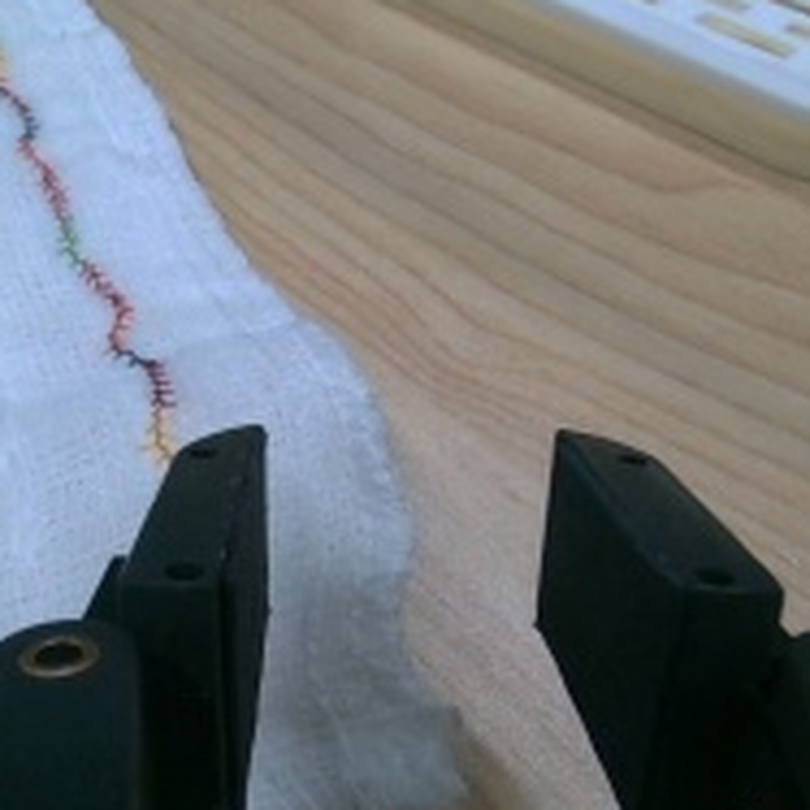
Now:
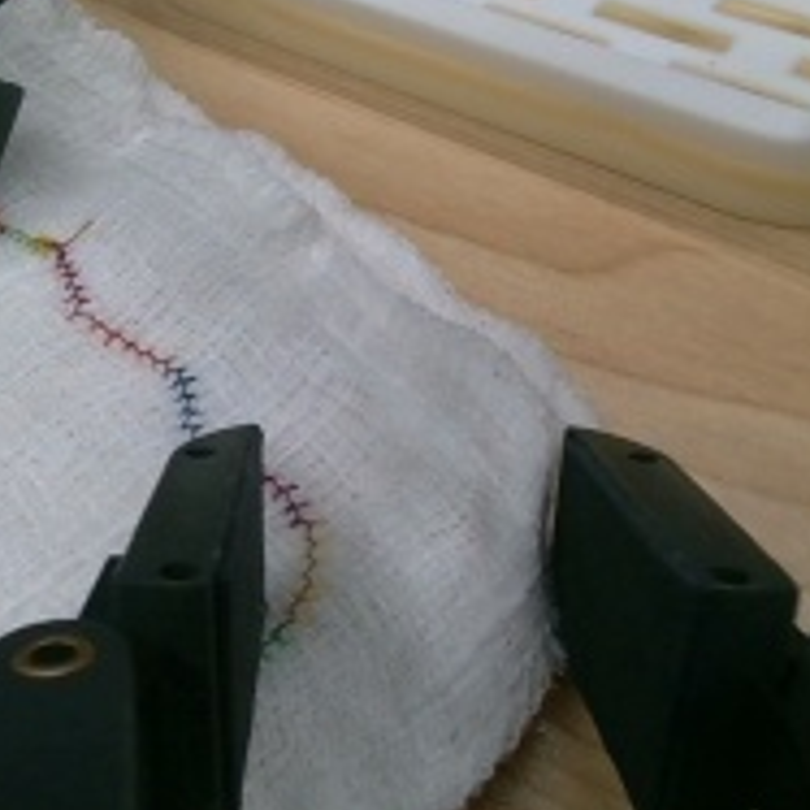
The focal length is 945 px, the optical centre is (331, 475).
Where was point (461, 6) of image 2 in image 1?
[601, 1]
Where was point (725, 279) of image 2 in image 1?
[765, 207]
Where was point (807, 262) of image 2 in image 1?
out of view
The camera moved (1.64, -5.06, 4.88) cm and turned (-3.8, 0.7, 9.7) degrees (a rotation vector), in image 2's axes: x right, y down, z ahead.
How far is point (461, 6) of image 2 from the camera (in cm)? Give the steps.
In image 1: (601, 1)
Lens distortion: small
With the camera's turn undone = (601, 1) rotated by (3.8, -0.7, -9.7) degrees = (507, -118)
Shift in y = -118 − 6 = -124 px
Pixels from centre = -118 − 475 = -593 px
Depth = (focal length × move down − pixels from centre × move ahead) / shift = (945 × (-5.06) − (-593) × 4.88) / (-124) = (-4781.7 − (-2893.84)) / (-124) = -1887.86 / (-124) = 15.2 cm
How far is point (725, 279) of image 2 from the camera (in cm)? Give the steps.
In image 1: (765, 207)
Lens distortion: small
With the camera's turn undone = (765, 207) rotated by (3.8, -0.7, -9.7) degrees = (704, 69)
Shift in y = 69 − 279 = -210 px
Pixels from centre = 69 − 475 = -406 px
Depth = (focal length × move down − pixels from centre × move ahead) / shift = (945 × (-5.06) − (-406) × 4.88) / (-210) = (-4781.7 − (-1981.28)) / (-210) = -2800.42 / (-210) = 13.3 cm
